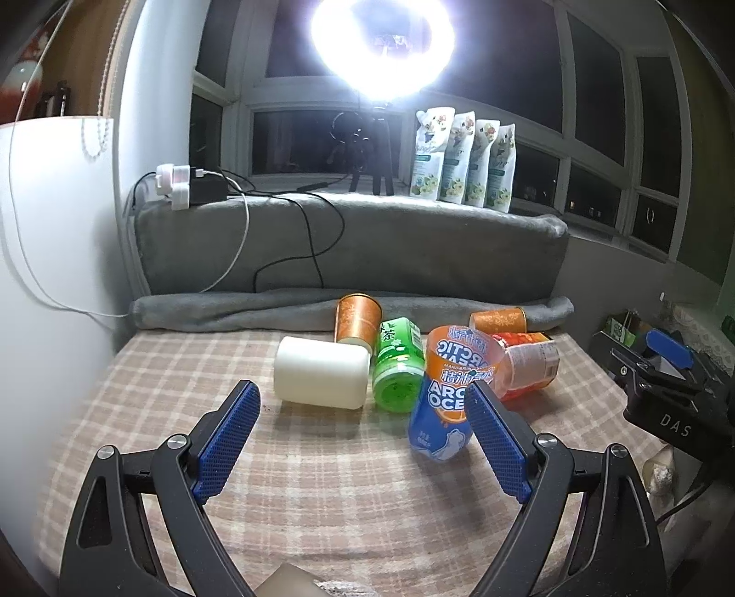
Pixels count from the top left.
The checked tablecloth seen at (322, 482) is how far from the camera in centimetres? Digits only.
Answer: 21.9
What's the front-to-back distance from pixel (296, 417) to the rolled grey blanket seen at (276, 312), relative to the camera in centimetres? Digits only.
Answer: 13.6
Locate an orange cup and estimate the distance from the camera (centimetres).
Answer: (357, 319), 37.3 cm
